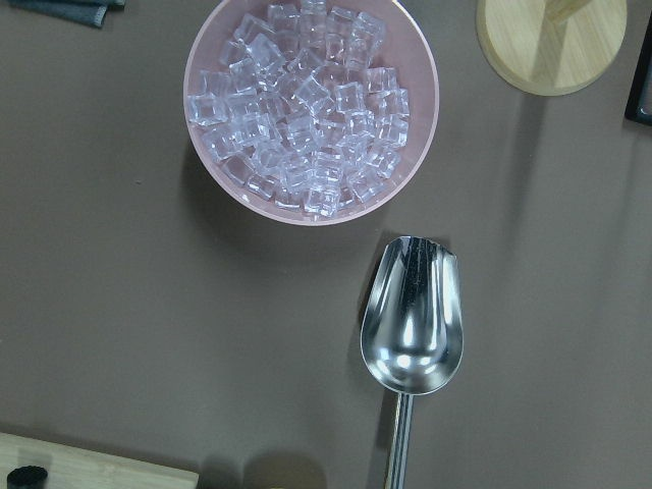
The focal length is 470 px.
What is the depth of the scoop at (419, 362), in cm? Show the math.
Real size ≈ 8.8 cm
Opposite edges: (365, 362), (458, 362)
Size in the image = 458 − 365 = 93 px
Distance = focal length × real size / size in the image = 470 × 8.8 / 93 = 44.5 cm
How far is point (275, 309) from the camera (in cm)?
47.0
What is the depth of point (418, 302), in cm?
45.1
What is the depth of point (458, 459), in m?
0.49
